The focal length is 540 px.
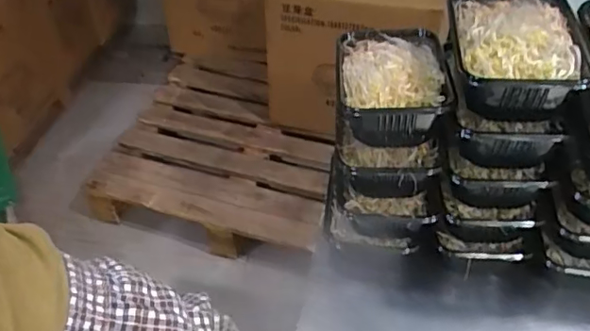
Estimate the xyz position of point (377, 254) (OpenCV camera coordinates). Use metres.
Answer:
(0.106, 0.116, 0.731)

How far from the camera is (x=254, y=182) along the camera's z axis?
1.797 metres

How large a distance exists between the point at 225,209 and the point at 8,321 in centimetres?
140.5

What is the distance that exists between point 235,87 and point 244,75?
0.228ft

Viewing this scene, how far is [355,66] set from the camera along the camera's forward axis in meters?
0.635

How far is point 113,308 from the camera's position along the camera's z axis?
291 millimetres

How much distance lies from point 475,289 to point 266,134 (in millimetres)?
1277

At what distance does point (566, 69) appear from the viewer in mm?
530

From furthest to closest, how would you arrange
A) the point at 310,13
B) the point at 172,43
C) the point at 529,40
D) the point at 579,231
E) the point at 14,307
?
the point at 172,43
the point at 310,13
the point at 579,231
the point at 529,40
the point at 14,307

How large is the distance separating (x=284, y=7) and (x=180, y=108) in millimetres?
698

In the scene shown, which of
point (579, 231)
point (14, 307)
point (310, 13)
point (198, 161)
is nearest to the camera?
point (14, 307)

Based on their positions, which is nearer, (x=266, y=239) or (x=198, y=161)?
(x=266, y=239)

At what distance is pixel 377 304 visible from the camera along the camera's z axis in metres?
0.704

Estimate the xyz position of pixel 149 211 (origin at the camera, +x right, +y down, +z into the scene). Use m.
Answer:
(-0.458, 0.145, 1.690)

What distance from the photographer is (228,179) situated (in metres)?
1.835

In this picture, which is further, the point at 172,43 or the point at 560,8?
the point at 172,43

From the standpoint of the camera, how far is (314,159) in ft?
6.081

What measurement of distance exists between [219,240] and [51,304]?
1.427 metres

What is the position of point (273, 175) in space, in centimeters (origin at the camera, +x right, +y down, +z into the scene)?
(-7.4, 3.4, 180.6)

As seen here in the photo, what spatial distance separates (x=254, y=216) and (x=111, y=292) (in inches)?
51.63

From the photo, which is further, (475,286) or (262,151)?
(262,151)

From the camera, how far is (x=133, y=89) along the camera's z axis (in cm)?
253.0

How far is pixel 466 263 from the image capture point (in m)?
0.711
